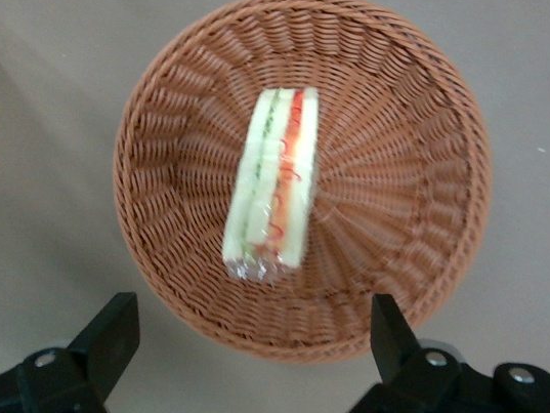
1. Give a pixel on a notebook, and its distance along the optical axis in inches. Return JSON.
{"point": null, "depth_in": null}
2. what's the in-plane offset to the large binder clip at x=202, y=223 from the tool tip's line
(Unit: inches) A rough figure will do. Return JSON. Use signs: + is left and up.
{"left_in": null, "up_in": null}
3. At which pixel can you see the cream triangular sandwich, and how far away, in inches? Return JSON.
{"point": [272, 182], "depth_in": 11}
